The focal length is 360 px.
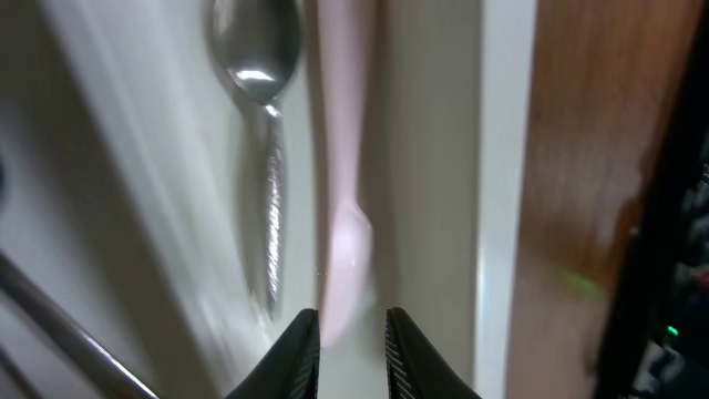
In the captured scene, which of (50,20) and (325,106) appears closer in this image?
(50,20)

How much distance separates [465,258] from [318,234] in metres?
0.07

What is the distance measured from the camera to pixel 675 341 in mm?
297

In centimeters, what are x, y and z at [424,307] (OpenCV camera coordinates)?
(3.5, 5.4, 18.0)

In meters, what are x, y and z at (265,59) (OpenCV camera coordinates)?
(-0.031, -0.049, 0.124)

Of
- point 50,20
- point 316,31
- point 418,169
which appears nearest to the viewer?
point 50,20

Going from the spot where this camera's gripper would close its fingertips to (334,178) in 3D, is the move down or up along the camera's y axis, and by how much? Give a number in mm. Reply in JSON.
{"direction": "up", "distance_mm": 43}

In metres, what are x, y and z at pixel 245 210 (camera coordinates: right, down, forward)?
(-0.044, 0.004, 0.144)

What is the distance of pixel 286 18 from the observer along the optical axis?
0.12 metres

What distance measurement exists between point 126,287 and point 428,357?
0.394 ft

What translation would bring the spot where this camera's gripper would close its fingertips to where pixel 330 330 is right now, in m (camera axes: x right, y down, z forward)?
(-0.012, 0.033, 0.090)

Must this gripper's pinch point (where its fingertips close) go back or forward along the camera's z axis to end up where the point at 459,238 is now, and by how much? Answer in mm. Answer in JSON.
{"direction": "forward", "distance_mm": 49}

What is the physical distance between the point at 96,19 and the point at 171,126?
3.5 centimetres

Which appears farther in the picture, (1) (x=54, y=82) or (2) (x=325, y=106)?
(2) (x=325, y=106)

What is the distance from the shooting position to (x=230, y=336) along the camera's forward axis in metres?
0.16

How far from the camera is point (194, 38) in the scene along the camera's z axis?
0.11 metres

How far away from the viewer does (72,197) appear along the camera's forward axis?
0.381ft

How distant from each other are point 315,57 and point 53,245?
11.0 centimetres

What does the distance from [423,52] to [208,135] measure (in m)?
0.08

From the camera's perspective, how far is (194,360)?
15.7 cm

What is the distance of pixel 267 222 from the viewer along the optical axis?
0.15m

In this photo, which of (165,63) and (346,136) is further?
(346,136)

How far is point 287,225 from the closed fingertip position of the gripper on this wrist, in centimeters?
7.0

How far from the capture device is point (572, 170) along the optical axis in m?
0.23

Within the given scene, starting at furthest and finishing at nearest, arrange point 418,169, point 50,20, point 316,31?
point 418,169 > point 316,31 > point 50,20

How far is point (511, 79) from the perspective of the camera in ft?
0.37
